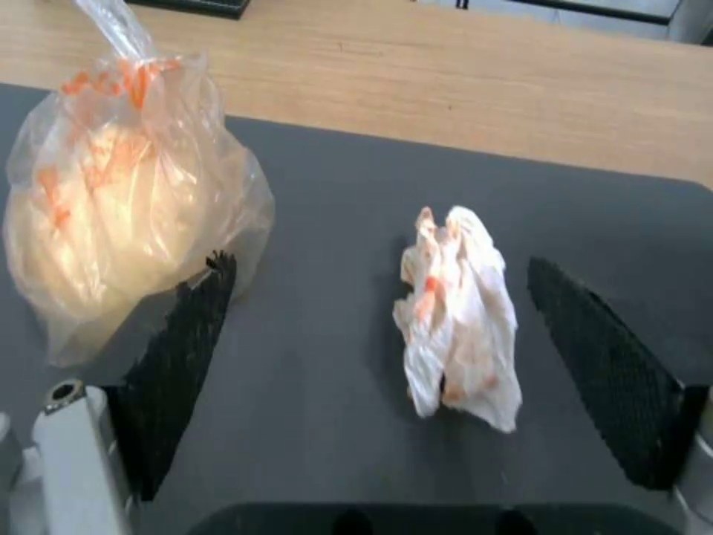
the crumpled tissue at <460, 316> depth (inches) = 4.7
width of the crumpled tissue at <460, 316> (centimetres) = 4.4
